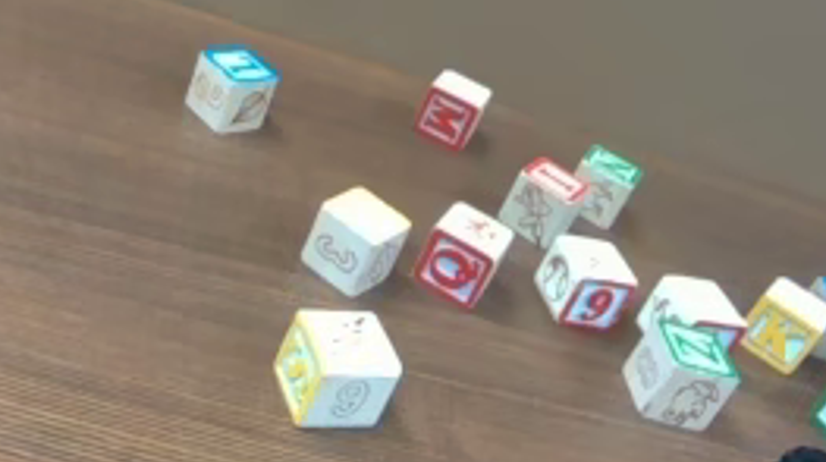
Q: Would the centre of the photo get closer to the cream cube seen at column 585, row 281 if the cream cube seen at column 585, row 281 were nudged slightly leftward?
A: yes
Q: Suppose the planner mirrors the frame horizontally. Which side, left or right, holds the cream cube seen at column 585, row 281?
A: left
